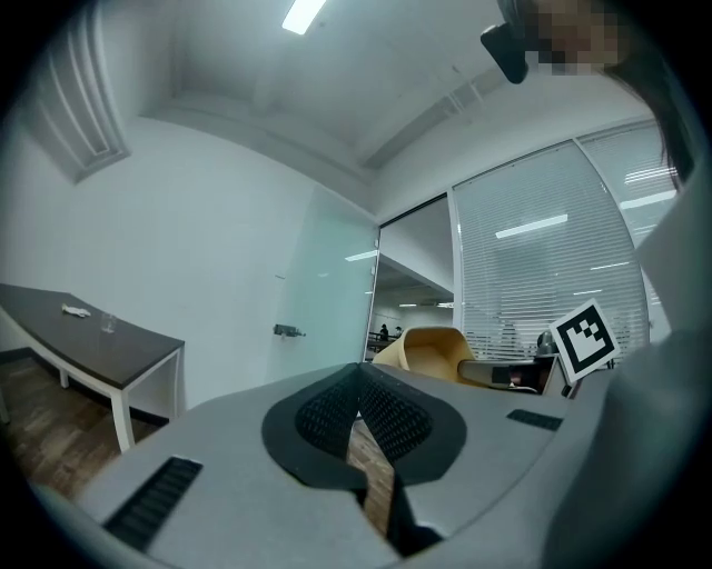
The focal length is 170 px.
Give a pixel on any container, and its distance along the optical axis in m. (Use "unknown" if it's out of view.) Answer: 436,348, 0.24m
